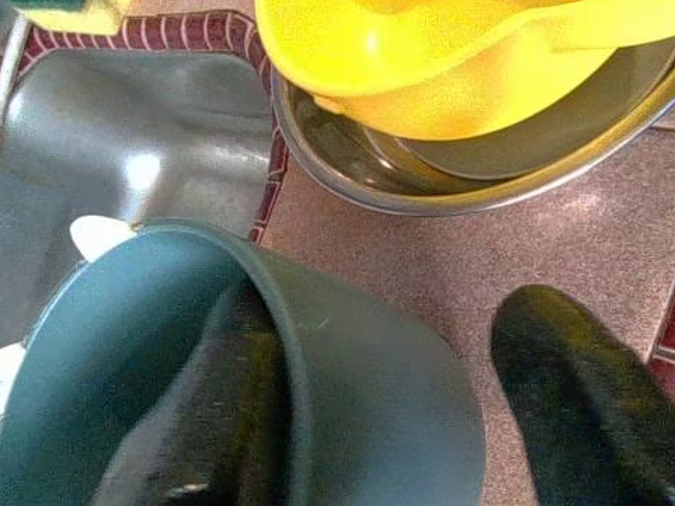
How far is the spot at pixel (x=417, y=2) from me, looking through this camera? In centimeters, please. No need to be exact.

18

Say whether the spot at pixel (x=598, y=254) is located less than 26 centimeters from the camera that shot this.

yes

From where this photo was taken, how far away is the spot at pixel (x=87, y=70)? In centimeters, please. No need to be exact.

43

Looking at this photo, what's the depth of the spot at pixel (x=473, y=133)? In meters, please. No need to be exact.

0.14

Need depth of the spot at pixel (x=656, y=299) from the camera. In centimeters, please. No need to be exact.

14

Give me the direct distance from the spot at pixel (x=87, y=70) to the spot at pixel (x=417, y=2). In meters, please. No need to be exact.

0.32

